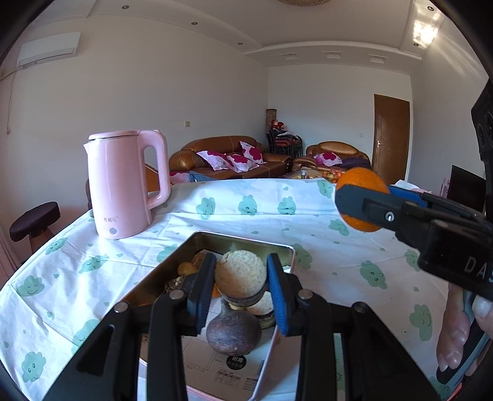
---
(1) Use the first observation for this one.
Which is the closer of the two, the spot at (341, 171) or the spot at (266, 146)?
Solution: the spot at (341, 171)
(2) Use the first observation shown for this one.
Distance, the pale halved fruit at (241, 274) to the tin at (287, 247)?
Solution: 0.5 feet
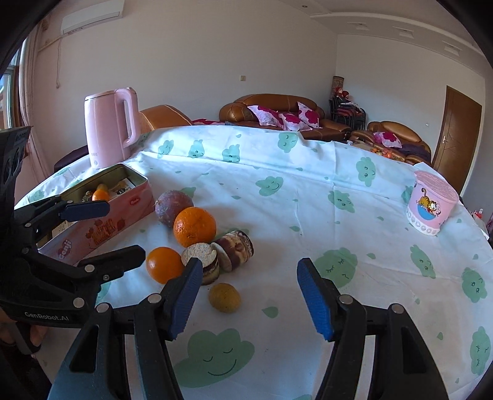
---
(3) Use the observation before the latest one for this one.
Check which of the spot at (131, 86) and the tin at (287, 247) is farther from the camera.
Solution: the spot at (131, 86)
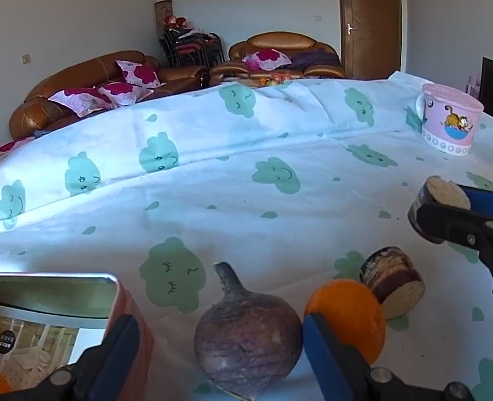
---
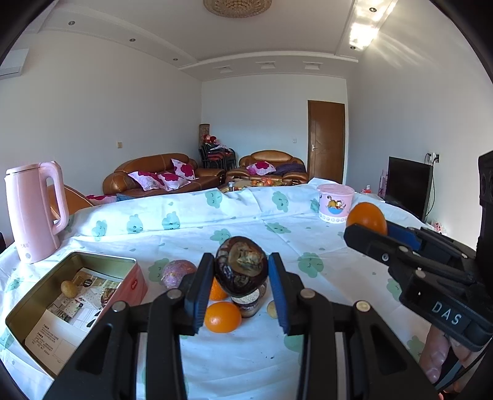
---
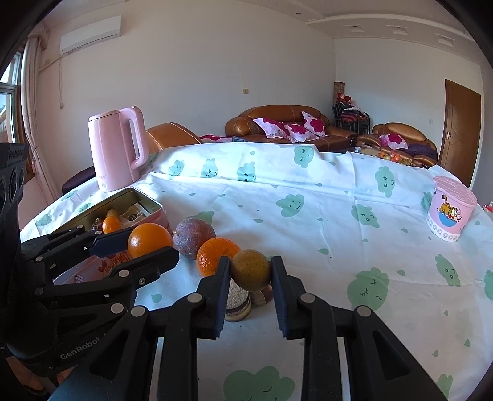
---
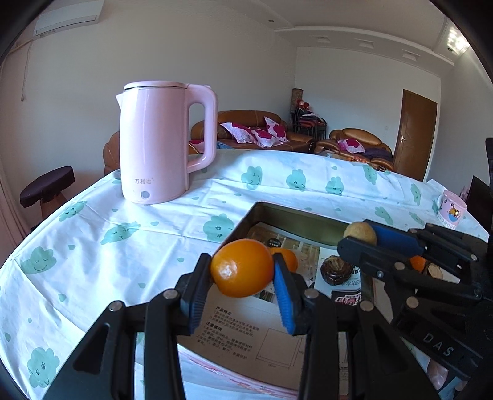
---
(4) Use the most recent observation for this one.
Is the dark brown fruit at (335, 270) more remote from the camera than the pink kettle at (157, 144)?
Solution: nope
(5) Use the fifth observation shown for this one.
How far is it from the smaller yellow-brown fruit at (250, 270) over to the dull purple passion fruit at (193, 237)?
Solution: 0.3 feet
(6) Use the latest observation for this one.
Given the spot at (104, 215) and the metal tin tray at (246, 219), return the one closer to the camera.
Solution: the metal tin tray at (246, 219)
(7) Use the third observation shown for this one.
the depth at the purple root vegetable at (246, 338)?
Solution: 0.3 feet
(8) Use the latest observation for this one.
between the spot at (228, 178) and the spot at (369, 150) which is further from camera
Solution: the spot at (369, 150)
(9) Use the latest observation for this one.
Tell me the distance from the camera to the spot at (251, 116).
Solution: 9.1 feet
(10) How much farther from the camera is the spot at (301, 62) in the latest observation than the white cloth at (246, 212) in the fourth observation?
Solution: 9.5 feet
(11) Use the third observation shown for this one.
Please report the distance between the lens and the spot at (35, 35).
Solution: 5.9 feet
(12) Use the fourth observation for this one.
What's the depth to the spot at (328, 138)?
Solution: 12.4 feet
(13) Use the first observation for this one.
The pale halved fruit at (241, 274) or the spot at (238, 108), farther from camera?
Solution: the spot at (238, 108)
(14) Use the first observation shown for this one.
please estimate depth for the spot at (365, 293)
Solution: 0.7 feet
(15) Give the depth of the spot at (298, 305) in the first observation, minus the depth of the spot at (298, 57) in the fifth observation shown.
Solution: -8.1 feet
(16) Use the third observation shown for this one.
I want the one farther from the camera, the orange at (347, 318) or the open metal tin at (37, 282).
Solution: the open metal tin
